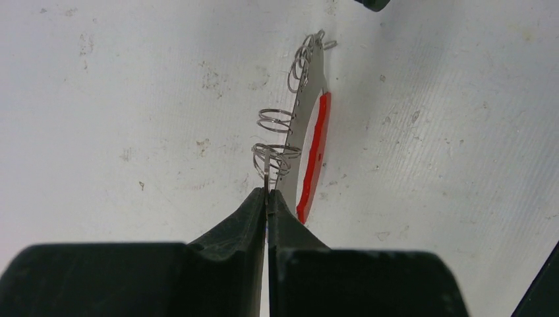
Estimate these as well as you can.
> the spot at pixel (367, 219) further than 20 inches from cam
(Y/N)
N
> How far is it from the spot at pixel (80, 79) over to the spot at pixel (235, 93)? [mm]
179 millimetres
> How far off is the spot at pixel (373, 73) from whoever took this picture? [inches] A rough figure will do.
10 inches
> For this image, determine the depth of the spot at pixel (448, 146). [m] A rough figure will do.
0.25 metres
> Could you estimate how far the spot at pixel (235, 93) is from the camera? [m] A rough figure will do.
0.28 metres
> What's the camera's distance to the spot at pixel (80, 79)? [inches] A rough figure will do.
12 inches
